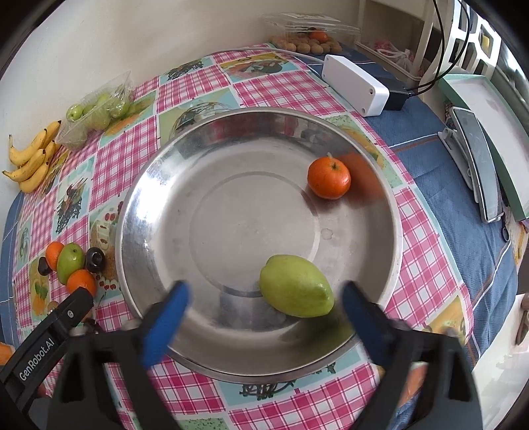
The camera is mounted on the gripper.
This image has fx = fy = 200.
If the items were listed from top to bottom as they appear in the image, would the small orange @ (329, 177) come before the green mango?
=> yes
Suppose the white box @ (355, 86) gets nudged to the left in the picture; would it end up more centred?
=> yes
Reading the photo left to right like a line of English text, do you come to the white box @ (355, 86) after or before the photo's centre?
=> after
